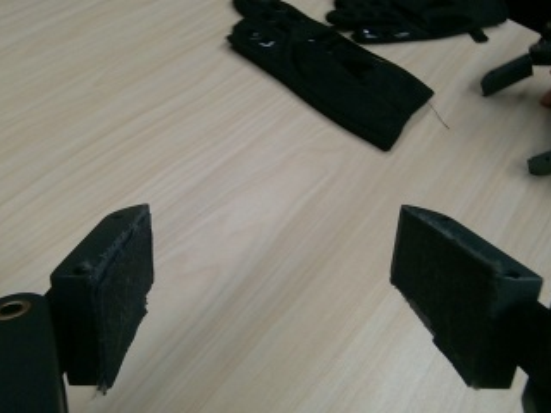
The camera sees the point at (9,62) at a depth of 29 cm.
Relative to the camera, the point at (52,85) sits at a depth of 29 cm.
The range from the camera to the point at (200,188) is 26 cm.
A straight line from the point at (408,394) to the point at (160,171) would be 21 cm long.
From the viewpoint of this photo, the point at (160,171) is 26 cm away.
